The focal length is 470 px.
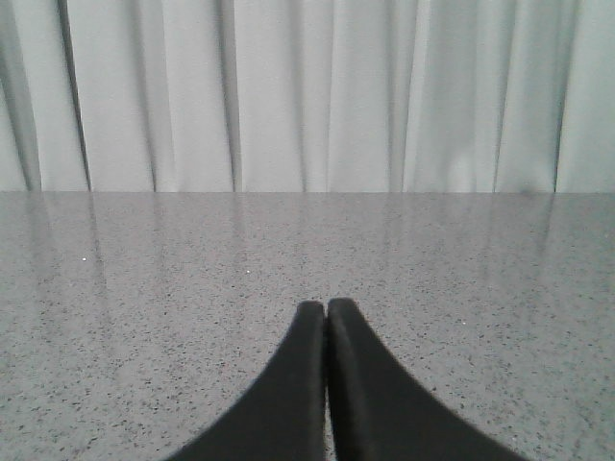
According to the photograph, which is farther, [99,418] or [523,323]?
[523,323]

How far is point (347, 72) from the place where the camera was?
2.322 ft

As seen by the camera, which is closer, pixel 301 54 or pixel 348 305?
pixel 348 305

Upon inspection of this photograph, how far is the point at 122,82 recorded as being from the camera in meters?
0.738

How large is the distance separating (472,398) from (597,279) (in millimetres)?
242

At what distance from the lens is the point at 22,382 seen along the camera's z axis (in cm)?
31.4

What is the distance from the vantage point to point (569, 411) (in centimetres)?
27.9

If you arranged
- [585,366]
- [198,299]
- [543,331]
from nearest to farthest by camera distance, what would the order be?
1. [585,366]
2. [543,331]
3. [198,299]

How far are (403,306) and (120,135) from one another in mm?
549

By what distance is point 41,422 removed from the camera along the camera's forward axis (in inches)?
11.00

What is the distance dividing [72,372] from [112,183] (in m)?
0.503

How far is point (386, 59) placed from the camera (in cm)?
71.3

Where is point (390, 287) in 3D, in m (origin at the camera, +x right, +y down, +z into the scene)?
(0.086, 0.072, 0.440)

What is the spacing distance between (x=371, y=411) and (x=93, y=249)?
1.742 ft

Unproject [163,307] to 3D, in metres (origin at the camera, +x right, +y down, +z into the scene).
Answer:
(-0.115, 0.084, 0.409)

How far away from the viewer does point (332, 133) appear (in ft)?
2.414

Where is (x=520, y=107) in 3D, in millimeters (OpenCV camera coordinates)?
(331, -153, 712)

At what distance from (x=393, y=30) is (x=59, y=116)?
534mm

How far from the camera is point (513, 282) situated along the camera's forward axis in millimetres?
444

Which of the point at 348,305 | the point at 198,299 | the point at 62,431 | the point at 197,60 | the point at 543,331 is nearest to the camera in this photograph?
the point at 348,305

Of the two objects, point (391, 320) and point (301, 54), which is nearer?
point (391, 320)

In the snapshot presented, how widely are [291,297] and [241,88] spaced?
404 mm

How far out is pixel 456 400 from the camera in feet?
0.947
